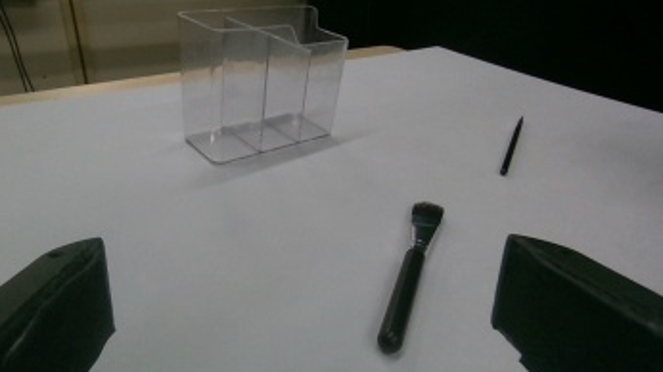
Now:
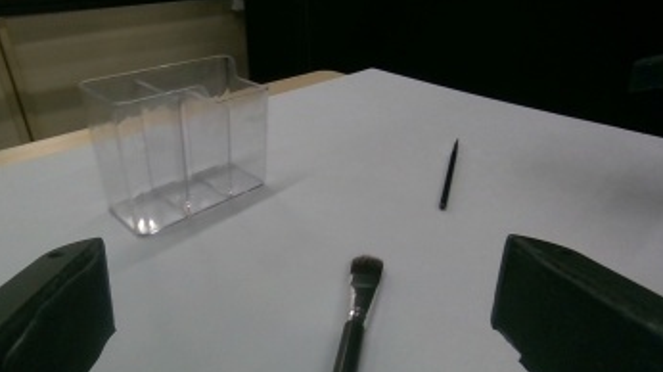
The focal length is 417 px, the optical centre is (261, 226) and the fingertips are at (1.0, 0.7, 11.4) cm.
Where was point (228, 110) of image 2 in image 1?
[310, 58]
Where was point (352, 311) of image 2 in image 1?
[413, 242]
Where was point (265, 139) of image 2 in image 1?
[336, 94]
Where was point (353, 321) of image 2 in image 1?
[414, 249]
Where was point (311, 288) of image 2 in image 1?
[373, 223]
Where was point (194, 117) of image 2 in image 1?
[279, 60]
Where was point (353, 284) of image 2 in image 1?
[414, 223]
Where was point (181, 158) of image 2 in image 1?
[261, 100]
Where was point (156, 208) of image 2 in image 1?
[230, 142]
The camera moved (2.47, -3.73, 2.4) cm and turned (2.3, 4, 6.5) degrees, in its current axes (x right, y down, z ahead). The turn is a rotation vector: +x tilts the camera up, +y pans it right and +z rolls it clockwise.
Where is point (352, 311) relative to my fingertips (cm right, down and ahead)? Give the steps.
Match in image 1: (413, 242)
Lens distortion: small
Corrected for the turn = (413, 242) rotated by (-2.3, -4, -6.5) degrees = (383, 243)
Parallax in y = 243 − 311 = -68 px
Pixels from centre = 243 − 226 = 17 px
Depth = (focal length × move down − pixels from centre × move ahead) / parallax = (417 × (-3.73) − 17 × 2.4) / (-68) = (-1555.41 − 40.8) / (-68) = -1596.21 / (-68) = 23.5 cm
Right of the camera = (x − centre x) × depth / focal length = (352 − 261) × 23.5 / 417 = 5.1 cm
Down from the camera = (y − centre y) × depth / focal length = (311 − 226) × 23.5 / 417 = 4.8 cm
From the fingertips = (right, down, depth) − fingertips = (5.1, 4.8, 23.5) − (1.0, 0.7, 11.4) = (4.1, 4.1, 12.1) cm
Is that point where the fingertips would close? no
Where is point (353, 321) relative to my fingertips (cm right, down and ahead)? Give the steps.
Match in image 1: (414, 249)
Lens distortion: small
Corrected for the turn = (414, 249) rotated by (-2.3, -4, -6.5) degrees = (385, 250)
Parallax in y = 250 − 321 = -71 px
Pixels from centre = 250 − 226 = 24 px
Depth = (focal length × move down − pixels from centre × move ahead) / parallax = (417 × (-3.73) − 24 × 2.4) / (-71) = (-1555.41 − 57.6) / (-71) = -1613.01 / (-71) = 22.7 cm
Right of the camera = (x − centre x) × depth / focal length = (353 − 261) × 22.7 / 417 = 5.0 cm
Down from the camera = (y − centre y) × depth / focal length = (321 − 226) × 22.7 / 417 = 5.2 cm
From the fingertips = (right, down, depth) − fingertips = (5.0, 5.2, 22.7) − (1.0, 0.7, 11.4) = (4.0, 4.5, 11.3) cm
Is that point where the fingertips would close? no
